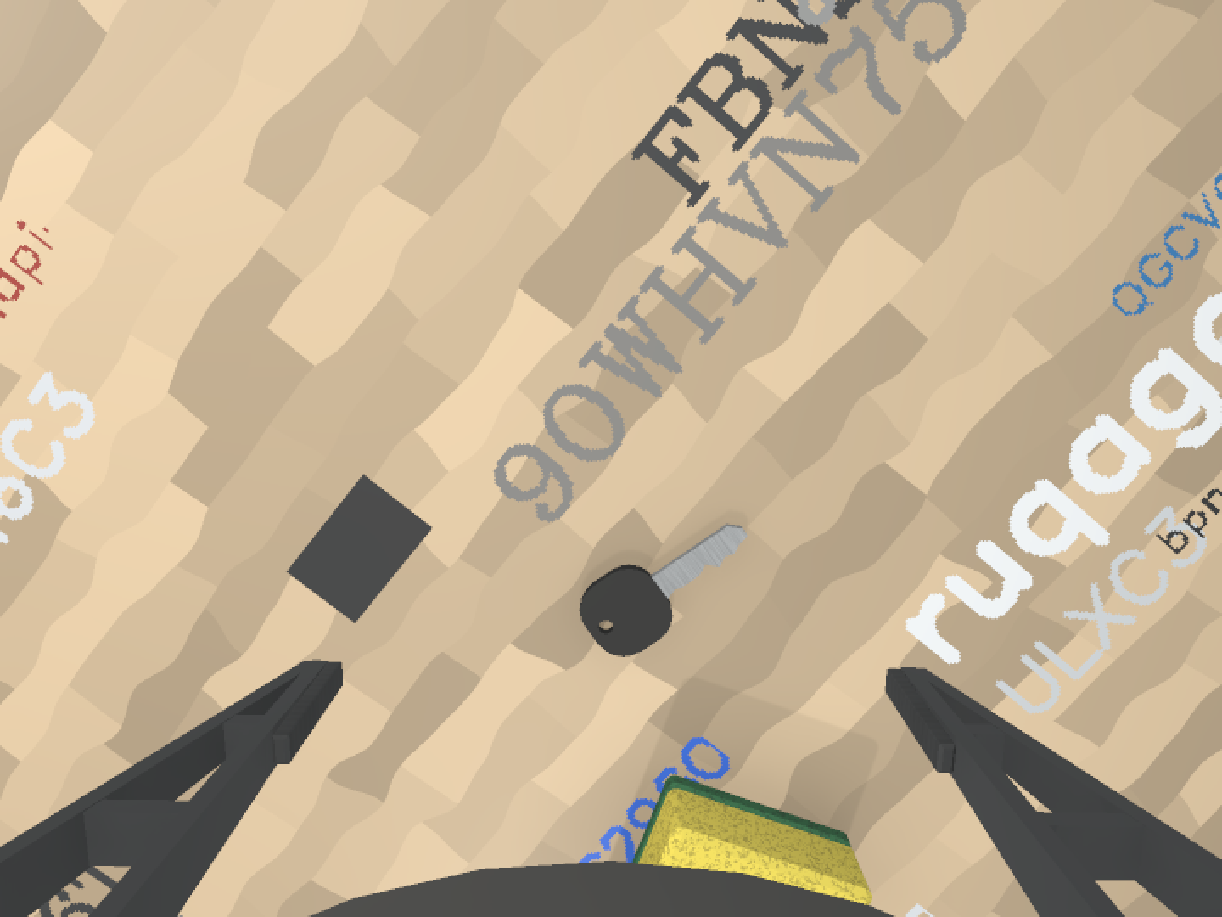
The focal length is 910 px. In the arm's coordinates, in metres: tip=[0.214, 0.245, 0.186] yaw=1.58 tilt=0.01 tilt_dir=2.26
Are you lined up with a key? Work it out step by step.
Key: at (649, 595)
Going straight down, the gripper lands at: (613, 512)
Offset right in the image ≈ 0.010 m
Offset up in the image ≈ -0.022 m
Image right, in the arm's axes = (cos(yaw), sin(yaw)) = (cos(1.58), sin(1.58)) = (-0.009, 1.000)
Image up, in the arm's axes = (-sin(yaw), cos(yaw)) = (-1.000, -0.009)
Move = offset right · image right + offset up · image up = 0.010 · (-0.009, 1.000) + (-0.022) · (-1.000, -0.009) = (0.022, 0.010) m
Target = tip + move = (0.214, 0.245) + (0.022, 0.010) = (0.236, 0.255) m
Distance to move = √(0.022² + 0.010²) = 0.024 m
Lined up (within 0.02 m)? 0.024 ≥ 0.02, so no
